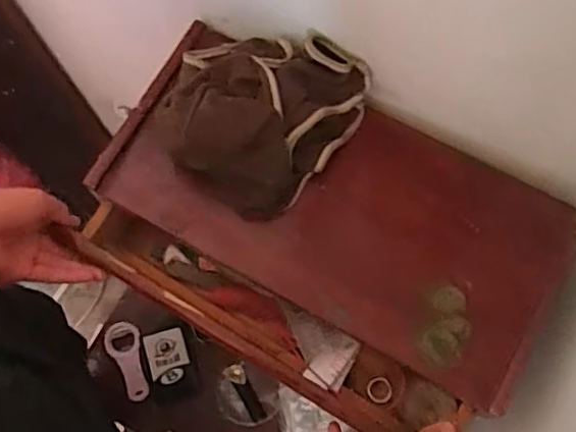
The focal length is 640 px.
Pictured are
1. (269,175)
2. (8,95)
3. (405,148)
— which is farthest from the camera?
(8,95)

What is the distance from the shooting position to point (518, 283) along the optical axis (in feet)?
1.827

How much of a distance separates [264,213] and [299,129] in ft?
0.260

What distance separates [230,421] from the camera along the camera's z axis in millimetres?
791

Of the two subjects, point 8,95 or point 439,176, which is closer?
point 439,176

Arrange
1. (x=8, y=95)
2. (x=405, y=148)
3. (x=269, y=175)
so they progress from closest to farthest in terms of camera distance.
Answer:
1. (x=269, y=175)
2. (x=405, y=148)
3. (x=8, y=95)

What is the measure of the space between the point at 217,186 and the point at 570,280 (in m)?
0.318

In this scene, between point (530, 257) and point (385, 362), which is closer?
point (530, 257)

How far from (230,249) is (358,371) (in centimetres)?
17.2

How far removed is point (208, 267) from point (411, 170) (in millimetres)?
219

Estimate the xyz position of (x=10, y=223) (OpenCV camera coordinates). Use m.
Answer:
(-0.229, 0.006, 0.525)

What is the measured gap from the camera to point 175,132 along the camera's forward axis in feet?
1.795

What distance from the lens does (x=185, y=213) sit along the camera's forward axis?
1.941 ft

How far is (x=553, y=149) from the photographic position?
1.863 ft

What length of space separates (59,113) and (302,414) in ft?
1.753

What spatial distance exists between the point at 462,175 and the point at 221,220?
226 mm

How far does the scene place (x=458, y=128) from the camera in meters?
0.598

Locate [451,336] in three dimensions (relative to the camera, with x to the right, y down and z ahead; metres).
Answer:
(0.139, 0.103, 0.549)

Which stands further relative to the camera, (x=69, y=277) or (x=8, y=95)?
(x=8, y=95)

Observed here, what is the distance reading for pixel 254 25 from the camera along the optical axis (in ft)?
2.003

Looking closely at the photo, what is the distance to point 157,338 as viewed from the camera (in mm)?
803

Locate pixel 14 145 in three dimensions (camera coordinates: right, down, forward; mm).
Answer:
(-399, -104, 929)

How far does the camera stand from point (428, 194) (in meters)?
0.586
